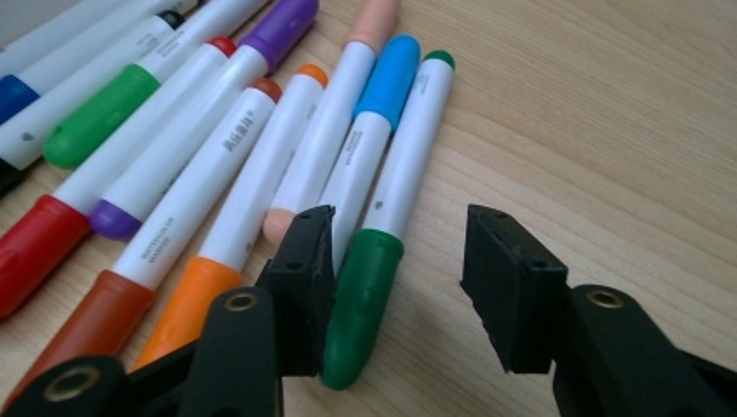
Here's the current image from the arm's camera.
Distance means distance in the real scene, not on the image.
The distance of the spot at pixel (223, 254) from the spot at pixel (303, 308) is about 5.8 cm.
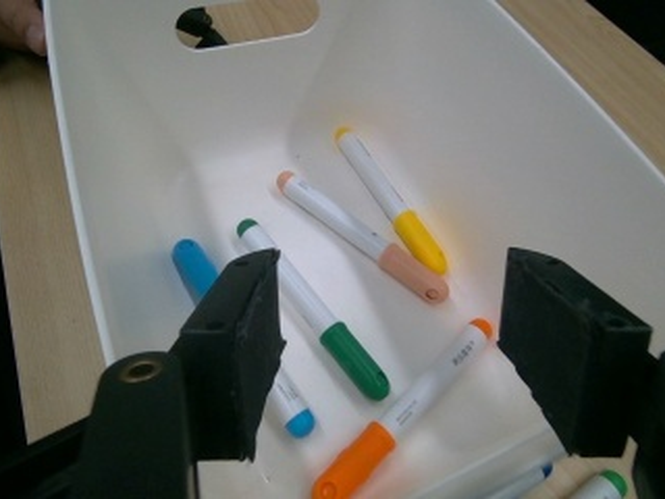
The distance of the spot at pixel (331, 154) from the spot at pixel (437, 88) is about 9.8 cm.
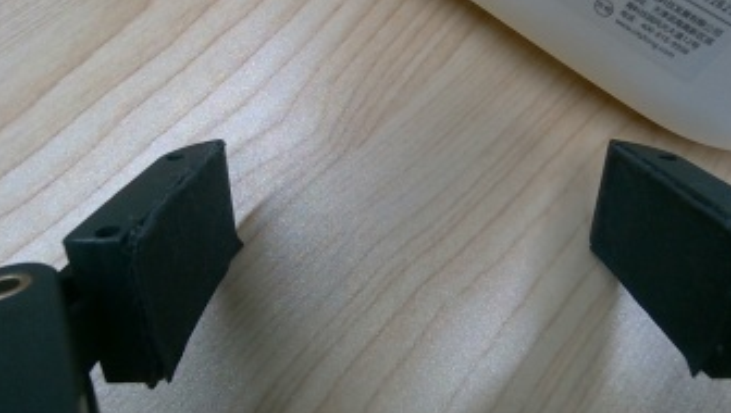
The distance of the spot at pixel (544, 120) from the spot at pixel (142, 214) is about 9.5 cm.
